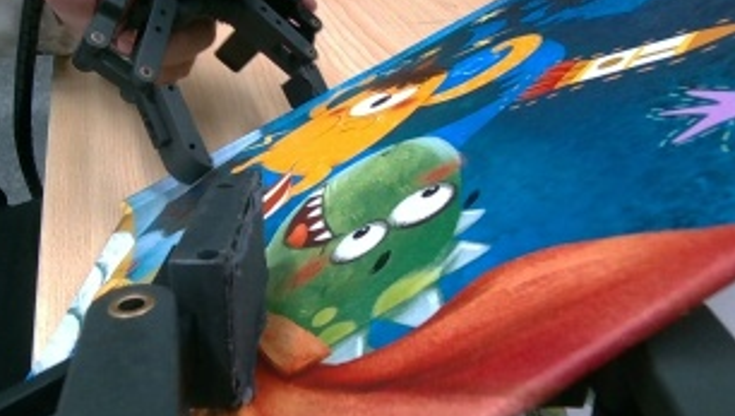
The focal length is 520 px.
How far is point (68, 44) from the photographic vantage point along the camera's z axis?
327 millimetres

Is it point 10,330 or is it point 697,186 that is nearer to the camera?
point 697,186

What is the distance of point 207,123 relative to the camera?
1.026 feet

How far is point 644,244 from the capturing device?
0.070m

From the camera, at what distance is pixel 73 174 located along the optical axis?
0.263m

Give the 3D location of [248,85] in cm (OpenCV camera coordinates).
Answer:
(-8.2, -8.5, 35.1)

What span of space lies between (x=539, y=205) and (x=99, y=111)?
299mm

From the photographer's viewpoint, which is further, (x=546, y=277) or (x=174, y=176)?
(x=174, y=176)

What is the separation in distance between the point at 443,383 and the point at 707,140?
0.052m

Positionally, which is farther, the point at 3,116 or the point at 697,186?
the point at 3,116

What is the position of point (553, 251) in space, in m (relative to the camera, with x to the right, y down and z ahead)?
(0.026, 0.006, 0.076)

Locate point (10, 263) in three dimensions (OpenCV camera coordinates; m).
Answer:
(-0.211, 0.033, 0.293)

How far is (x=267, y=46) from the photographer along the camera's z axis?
26.6 cm

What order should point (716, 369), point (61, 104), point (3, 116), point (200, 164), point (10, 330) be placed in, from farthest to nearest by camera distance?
point (3, 116), point (61, 104), point (10, 330), point (200, 164), point (716, 369)

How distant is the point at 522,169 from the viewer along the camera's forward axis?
0.095 meters

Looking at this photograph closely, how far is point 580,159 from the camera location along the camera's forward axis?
9.0cm

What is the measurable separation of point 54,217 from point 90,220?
0.69 inches

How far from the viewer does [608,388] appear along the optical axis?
6.9 cm

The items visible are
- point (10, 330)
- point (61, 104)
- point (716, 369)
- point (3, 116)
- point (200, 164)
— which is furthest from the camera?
point (3, 116)

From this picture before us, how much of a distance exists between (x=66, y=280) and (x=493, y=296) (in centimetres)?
20.4

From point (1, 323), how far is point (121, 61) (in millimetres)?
168

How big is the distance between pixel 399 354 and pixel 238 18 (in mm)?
227

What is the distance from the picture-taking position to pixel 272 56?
0.271m
